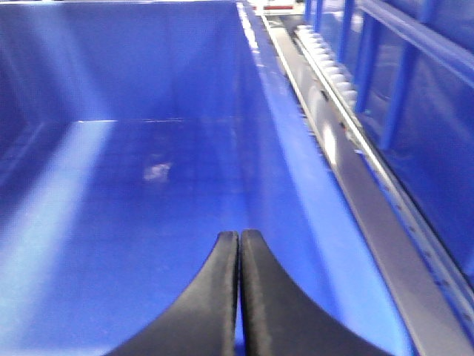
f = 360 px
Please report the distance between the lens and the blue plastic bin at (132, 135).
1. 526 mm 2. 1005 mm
1. 526 mm
